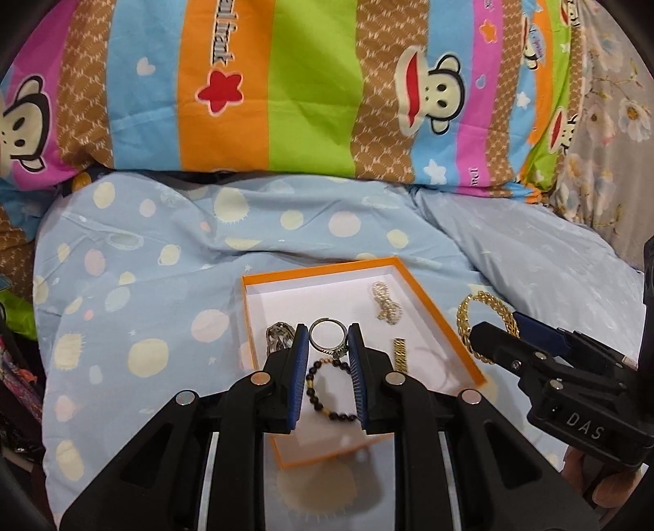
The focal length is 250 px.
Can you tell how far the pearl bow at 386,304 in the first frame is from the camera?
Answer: About 11.8 in
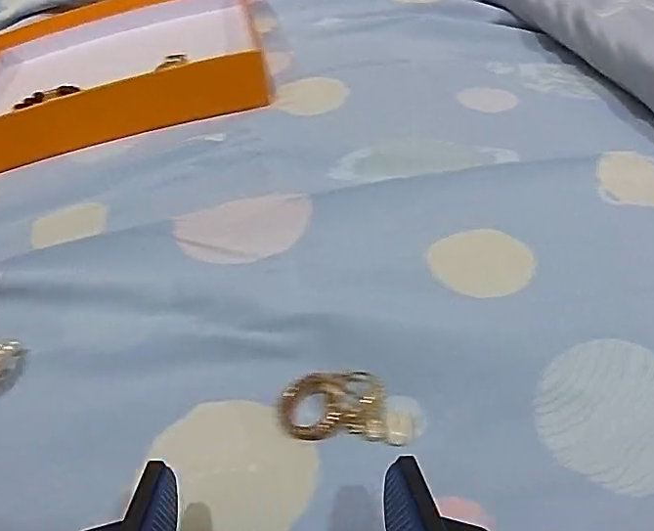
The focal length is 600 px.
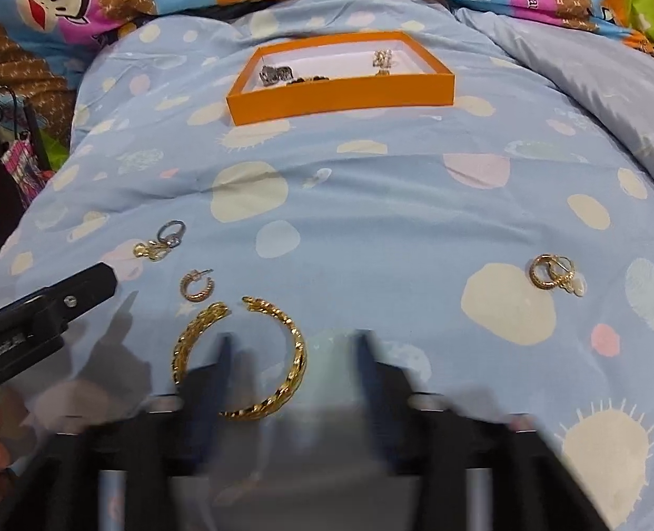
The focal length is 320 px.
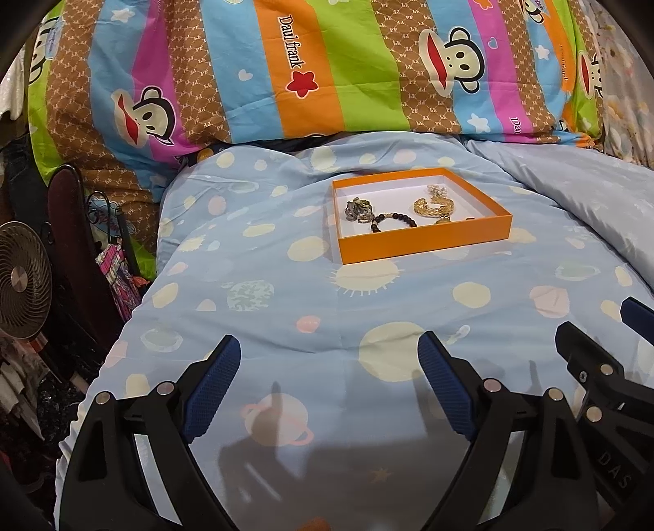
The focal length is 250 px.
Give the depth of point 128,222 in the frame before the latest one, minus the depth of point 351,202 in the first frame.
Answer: -6.4 in
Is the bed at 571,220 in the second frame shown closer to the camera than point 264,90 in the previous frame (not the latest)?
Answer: Yes
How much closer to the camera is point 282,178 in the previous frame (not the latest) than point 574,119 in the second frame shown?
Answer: 2.3 in
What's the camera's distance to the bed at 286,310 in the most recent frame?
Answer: About 8.7 in
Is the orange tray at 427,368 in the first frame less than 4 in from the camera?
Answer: No
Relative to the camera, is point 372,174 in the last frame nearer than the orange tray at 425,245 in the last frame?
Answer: No
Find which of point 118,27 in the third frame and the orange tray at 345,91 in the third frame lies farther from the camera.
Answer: Point 118,27 in the third frame
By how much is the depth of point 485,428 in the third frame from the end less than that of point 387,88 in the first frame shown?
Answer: 7.7 in
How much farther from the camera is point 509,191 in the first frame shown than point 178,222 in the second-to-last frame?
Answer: 15.5 in
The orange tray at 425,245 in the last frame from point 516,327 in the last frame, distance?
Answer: About 5.0 in
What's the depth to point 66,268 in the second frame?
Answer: About 8.2 in
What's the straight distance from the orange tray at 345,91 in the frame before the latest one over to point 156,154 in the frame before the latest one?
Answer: About 7.2 in
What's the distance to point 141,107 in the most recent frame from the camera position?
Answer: About 14.9 in
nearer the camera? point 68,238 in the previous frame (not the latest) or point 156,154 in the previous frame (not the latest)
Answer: Point 68,238 in the previous frame (not the latest)
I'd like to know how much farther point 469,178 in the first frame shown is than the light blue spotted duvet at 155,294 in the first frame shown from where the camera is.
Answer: About 10.1 in
